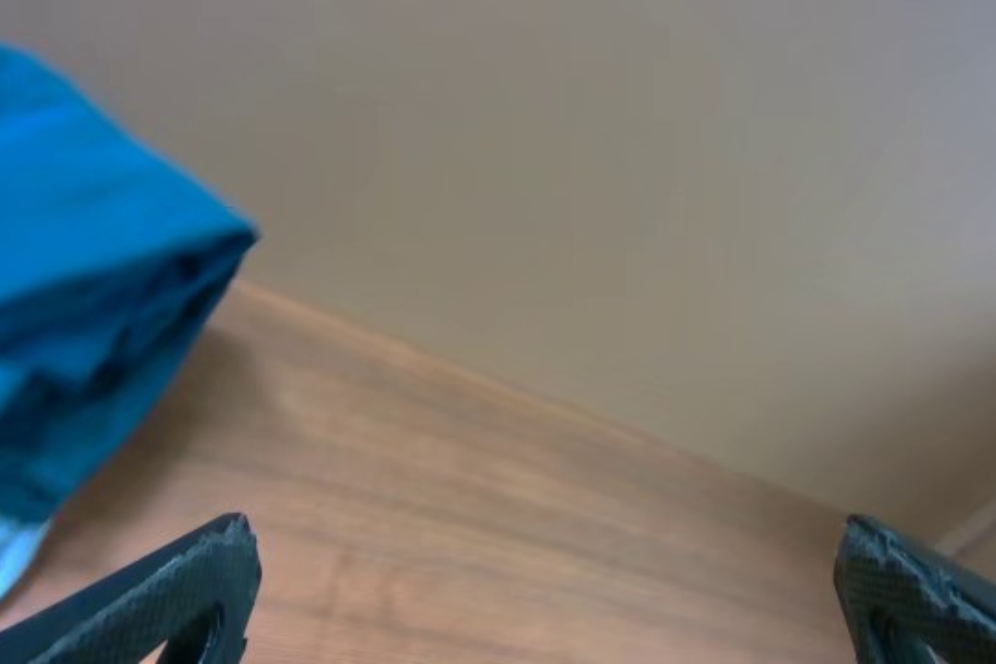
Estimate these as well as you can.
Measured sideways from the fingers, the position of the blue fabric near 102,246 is 9 inches left.
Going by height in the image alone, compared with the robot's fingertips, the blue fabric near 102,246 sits higher.
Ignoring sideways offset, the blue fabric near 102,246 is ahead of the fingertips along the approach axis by 8 inches.
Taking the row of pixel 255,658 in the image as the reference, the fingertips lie above it.
